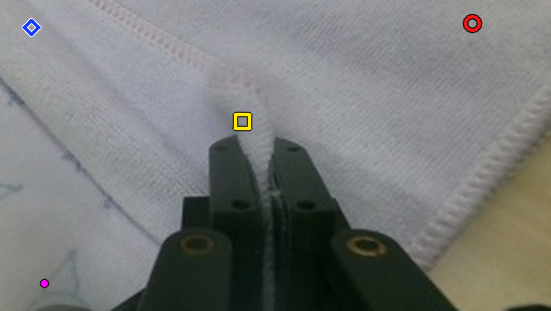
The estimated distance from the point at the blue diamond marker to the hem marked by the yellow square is 0.101m.
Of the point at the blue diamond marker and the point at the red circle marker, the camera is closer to the point at the red circle marker.
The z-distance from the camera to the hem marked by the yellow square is 0.113m.
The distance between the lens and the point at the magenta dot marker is 0.113m.
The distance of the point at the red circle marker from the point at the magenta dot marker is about 0.137m.
